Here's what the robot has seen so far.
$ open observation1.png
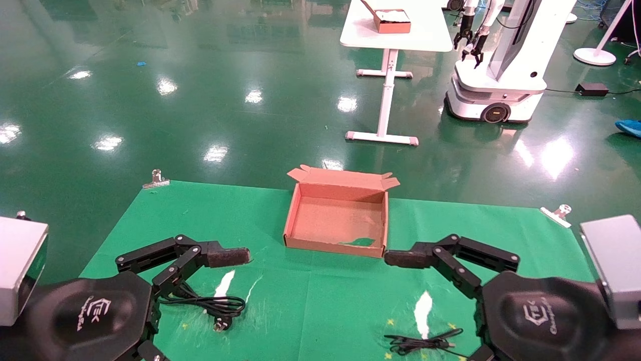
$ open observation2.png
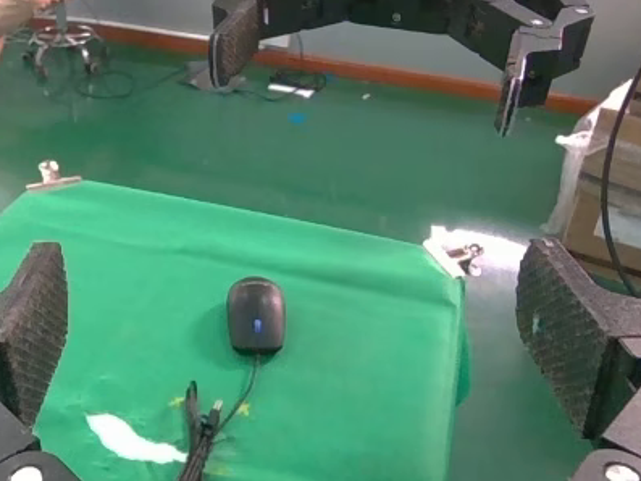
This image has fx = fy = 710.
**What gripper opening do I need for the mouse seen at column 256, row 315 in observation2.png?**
Maybe 2.3 inches.

